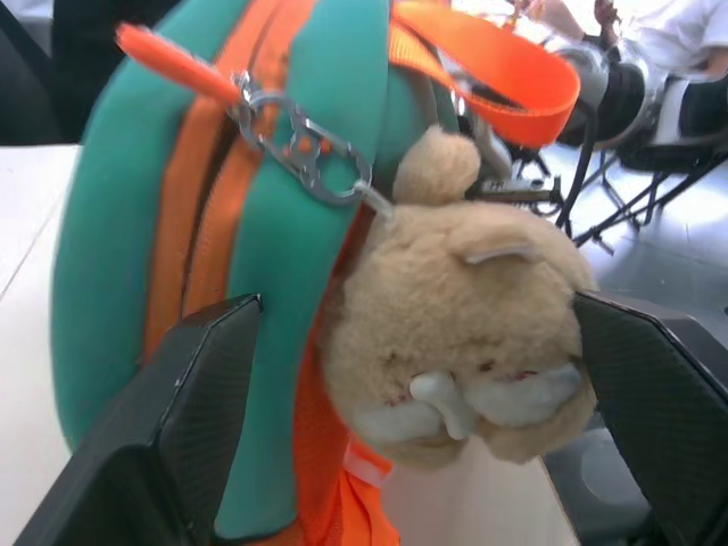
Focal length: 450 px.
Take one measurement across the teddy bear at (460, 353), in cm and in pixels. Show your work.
Physical size ~ 7.1 cm
Edges: (402, 463), (534, 217)
Size in pixels = sqrt((534 - 402)**2 + (463 - 217)**2) = 279 px
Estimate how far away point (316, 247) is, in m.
0.099
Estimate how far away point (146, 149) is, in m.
0.099
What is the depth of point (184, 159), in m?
0.101
